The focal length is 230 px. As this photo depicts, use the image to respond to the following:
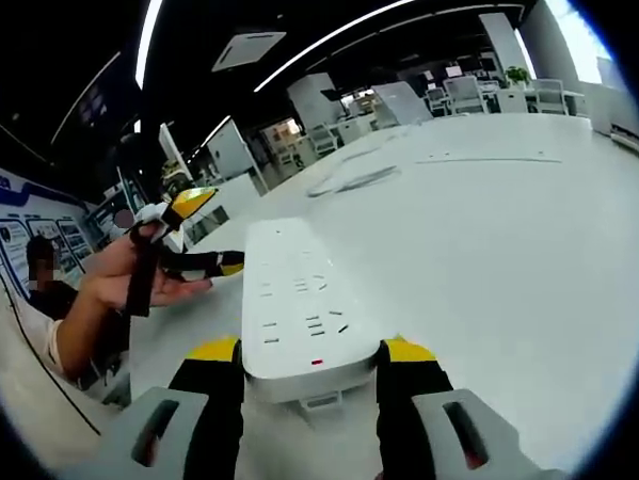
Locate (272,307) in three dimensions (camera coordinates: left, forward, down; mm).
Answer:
(26, 121, 38)

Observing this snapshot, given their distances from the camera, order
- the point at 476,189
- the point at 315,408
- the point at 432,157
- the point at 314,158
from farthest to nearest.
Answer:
the point at 314,158 → the point at 432,157 → the point at 476,189 → the point at 315,408

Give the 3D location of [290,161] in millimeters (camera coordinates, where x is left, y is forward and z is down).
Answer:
(636, 4802, -1760)

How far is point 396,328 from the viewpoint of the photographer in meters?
0.14

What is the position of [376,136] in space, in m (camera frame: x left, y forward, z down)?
(-0.242, 0.858, -0.439)

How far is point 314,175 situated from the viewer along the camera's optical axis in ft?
2.06

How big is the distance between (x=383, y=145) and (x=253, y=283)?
0.64m

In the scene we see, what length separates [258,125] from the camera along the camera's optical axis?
513.6cm

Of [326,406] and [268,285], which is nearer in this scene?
[326,406]

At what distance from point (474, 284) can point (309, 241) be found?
14.5cm

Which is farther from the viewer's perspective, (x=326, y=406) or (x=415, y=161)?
(x=415, y=161)

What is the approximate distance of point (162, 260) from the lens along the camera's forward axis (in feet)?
0.77

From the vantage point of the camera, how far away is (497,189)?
0.21 metres

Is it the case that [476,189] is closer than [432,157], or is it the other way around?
[476,189]

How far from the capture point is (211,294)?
0.893 feet

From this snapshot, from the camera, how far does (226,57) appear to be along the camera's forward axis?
218.7 centimetres

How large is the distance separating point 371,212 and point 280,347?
0.769 feet

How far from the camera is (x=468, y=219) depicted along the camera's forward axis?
0.641 ft

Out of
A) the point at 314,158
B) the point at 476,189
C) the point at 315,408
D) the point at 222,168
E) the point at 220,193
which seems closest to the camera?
the point at 315,408

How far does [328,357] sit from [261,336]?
0.112 feet

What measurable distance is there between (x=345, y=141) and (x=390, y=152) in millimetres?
3255

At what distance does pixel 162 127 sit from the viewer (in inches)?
96.02

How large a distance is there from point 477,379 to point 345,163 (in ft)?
1.96
